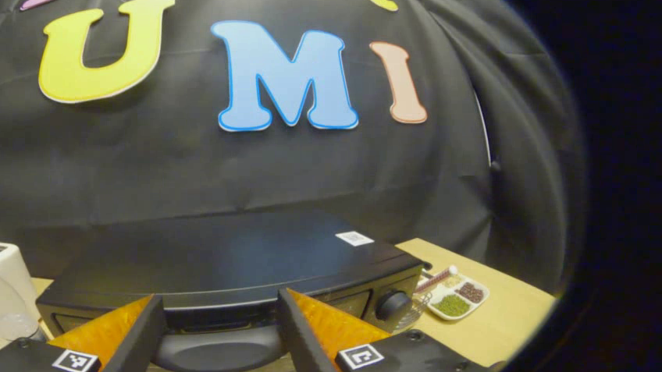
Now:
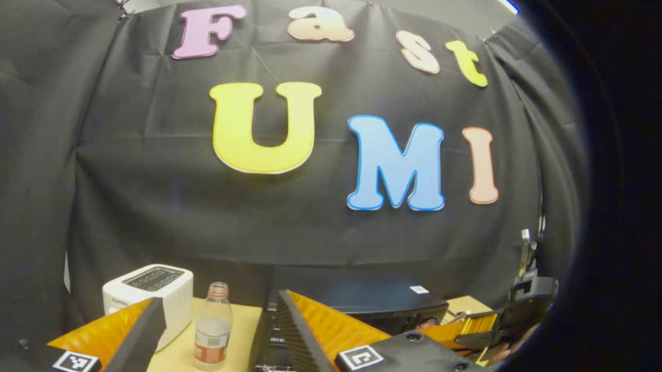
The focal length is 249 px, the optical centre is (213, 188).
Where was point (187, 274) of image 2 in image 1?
[10, 249]
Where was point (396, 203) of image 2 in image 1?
[292, 120]
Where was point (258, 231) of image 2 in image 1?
[100, 180]
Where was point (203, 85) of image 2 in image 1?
[42, 26]
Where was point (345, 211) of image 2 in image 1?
[219, 136]
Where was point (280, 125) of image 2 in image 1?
[119, 43]
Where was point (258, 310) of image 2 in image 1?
hidden
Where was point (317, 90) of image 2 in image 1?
[169, 1]
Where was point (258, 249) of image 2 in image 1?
[106, 205]
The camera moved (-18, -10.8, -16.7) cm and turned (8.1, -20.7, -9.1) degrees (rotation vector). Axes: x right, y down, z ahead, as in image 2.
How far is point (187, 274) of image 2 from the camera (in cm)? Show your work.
In image 1: (10, 249)
Lens distortion: too large to triangulate
Estimated depth ≈ 58.1 cm
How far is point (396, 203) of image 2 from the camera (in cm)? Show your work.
In image 1: (292, 120)
Lens distortion: too large to triangulate
Estimated depth ≈ 59.8 cm
